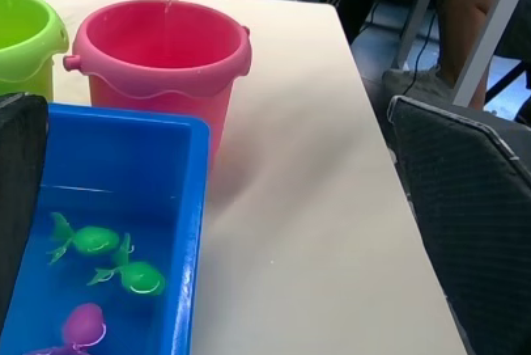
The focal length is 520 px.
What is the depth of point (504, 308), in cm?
6.8
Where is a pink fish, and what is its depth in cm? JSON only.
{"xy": [83, 332], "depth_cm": 23.2}
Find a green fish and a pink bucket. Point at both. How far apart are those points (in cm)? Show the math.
Green fish: at (92, 240), depth ≈ 28.1 cm
Pink bucket: at (179, 70), depth ≈ 30.0 cm
Difference across the image ≈ 10.6 cm
Depth difference = 30.0 − 28.1 = 1.9 cm
Total distance = √(difference across the image² + depth difference²) = √(10.6² + 1.9²) = 10.8 cm
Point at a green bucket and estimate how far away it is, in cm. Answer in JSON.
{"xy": [1, 28], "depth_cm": 37.9}
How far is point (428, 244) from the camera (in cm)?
8.7
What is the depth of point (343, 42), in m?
0.571
